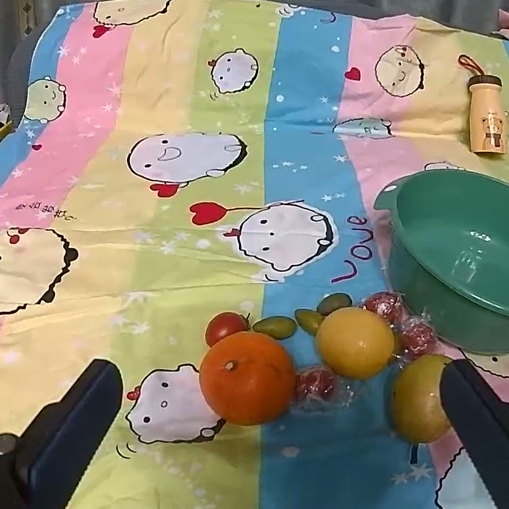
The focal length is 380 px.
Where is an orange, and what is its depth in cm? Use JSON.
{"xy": [244, 373], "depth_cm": 22.7}
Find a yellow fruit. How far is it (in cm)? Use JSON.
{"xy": [354, 342], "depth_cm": 26.0}
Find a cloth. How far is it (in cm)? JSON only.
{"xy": [196, 122], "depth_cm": 58.4}
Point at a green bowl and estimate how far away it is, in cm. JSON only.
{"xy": [482, 259], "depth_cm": 38.6}
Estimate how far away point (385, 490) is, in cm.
20.9
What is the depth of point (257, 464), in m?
0.22
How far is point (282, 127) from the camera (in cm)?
60.3
